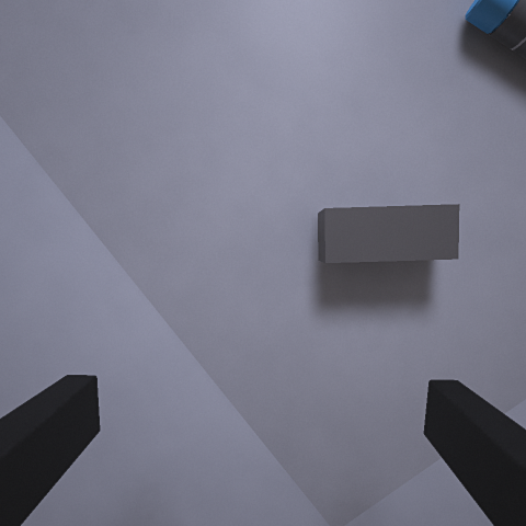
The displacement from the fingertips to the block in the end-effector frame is 5 centimeters to the right, 5 centimeters up and 5 centimeters forward.
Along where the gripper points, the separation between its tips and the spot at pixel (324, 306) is 6 centimeters.
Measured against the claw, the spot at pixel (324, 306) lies right.
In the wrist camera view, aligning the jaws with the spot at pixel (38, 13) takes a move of 11 centimeters to the left and 15 centimeters up.
